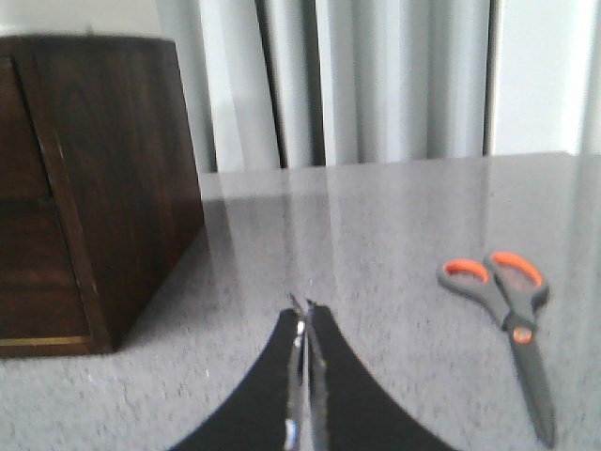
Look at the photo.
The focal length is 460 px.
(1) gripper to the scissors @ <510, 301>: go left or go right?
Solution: Right, as far as I can tell.
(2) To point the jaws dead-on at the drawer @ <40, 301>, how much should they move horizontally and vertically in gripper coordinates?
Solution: To center the drawer @ <40, 301> on the tool axis, the gripper moves 176 millimetres left and 93 millimetres down.
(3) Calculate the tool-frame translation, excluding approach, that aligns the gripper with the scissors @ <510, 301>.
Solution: It's 149 millimetres right and 101 millimetres down in the gripper's frame.
